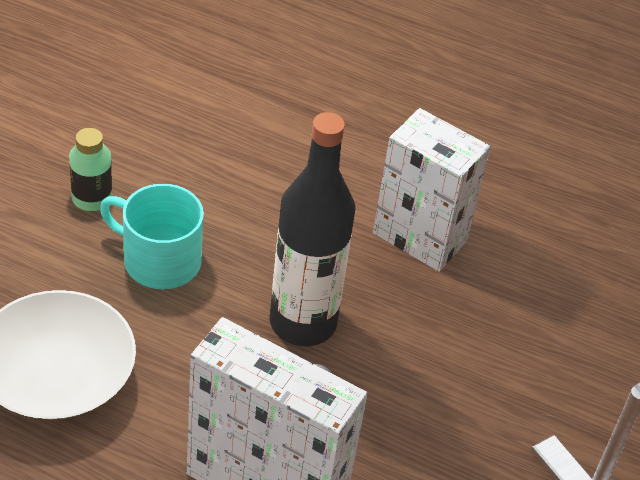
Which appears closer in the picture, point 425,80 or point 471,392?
point 471,392

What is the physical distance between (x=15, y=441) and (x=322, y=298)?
0.347m

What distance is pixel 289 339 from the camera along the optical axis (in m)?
1.516

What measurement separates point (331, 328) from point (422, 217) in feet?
0.550

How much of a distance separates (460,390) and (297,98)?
483mm

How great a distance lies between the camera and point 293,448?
1.262 m

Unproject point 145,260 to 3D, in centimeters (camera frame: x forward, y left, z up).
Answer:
(152.4, 19.2, -2.3)

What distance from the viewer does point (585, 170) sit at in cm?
174.4

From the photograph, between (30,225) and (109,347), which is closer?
(109,347)

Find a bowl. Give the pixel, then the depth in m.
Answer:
(62, 354), 1.479 m

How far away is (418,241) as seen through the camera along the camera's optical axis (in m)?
1.599

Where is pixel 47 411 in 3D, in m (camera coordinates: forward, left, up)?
(1.421, 0.279, -0.176)

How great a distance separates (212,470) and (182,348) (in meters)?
0.181

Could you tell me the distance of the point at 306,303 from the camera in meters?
1.464

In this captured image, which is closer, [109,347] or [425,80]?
[109,347]

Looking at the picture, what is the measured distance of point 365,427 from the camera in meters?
1.456

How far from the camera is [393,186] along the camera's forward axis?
156.7 cm

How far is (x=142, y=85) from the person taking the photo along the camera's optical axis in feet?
5.824
